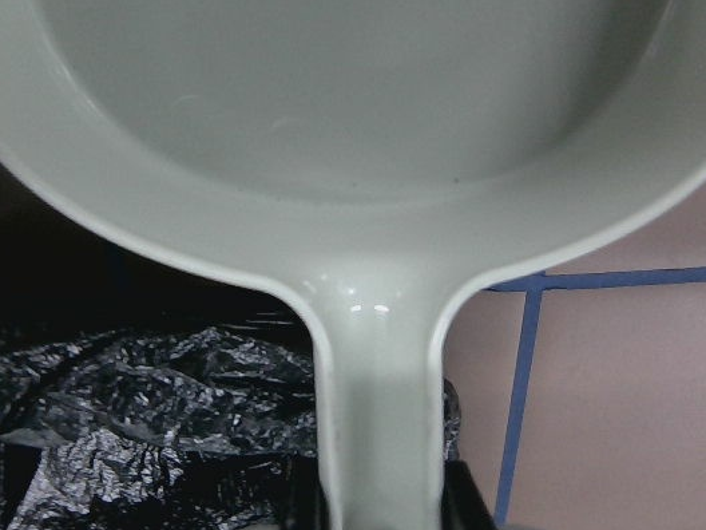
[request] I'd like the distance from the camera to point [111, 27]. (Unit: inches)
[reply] 7.4 inches
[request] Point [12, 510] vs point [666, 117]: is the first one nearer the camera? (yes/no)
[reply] No
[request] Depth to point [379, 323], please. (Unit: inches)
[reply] 6.0 inches
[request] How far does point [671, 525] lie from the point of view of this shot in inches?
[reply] 17.7 inches
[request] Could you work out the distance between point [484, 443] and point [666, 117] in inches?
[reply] 11.0 inches
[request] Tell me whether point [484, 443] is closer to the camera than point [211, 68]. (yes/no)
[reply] No
